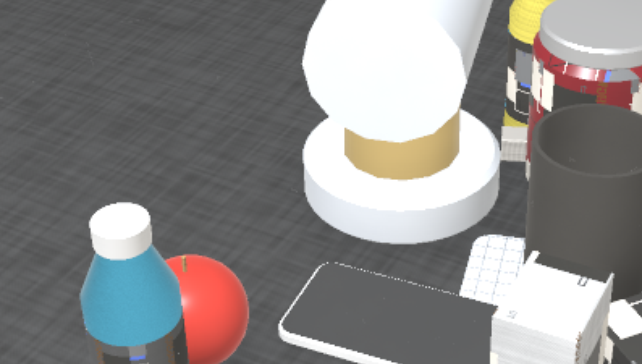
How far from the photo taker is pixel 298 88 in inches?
41.63

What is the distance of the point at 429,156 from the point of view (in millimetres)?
886

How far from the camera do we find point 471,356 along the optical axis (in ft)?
2.599

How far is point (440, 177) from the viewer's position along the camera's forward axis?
895mm

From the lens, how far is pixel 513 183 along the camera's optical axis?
0.945 meters

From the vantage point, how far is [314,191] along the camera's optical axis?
35.79 inches

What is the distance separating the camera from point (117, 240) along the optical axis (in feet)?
2.177

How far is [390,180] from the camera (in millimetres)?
894

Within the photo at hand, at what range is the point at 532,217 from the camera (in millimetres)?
829

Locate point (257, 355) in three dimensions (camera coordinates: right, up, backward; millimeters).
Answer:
(-38, -104, -813)
